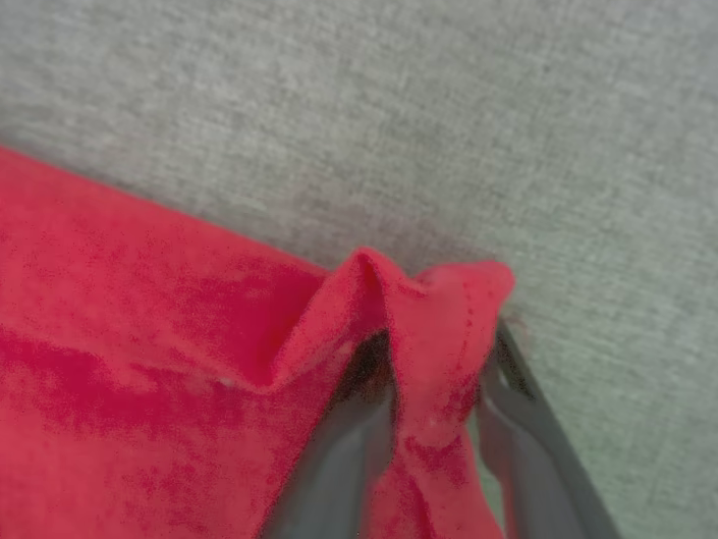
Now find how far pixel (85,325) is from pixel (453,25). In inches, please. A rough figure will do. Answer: 3
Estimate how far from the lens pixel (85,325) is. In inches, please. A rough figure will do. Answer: 3
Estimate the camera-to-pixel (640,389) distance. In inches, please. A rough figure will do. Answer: 4
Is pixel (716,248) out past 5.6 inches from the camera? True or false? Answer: false
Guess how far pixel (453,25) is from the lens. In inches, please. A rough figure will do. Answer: 3
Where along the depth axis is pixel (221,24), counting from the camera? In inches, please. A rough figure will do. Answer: 3
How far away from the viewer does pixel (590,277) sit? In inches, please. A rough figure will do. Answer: 3
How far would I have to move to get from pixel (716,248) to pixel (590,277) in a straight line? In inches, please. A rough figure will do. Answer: 1
